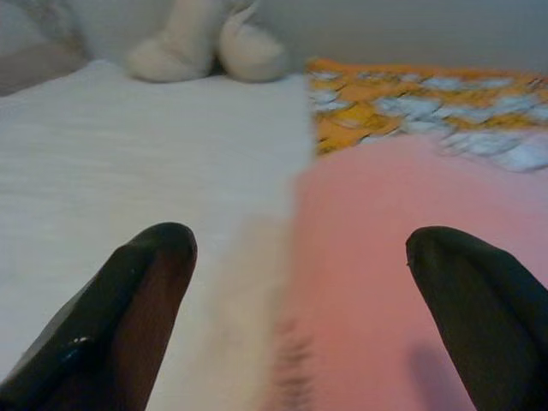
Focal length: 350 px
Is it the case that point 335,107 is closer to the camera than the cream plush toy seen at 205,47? yes
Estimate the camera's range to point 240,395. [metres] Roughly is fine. about 0.26 metres
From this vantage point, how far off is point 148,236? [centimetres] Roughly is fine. about 9 centimetres
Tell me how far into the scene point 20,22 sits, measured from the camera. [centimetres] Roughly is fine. about 92 centimetres
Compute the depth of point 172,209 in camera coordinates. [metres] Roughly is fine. about 0.47 metres
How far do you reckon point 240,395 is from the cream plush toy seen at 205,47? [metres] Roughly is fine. about 0.96 metres
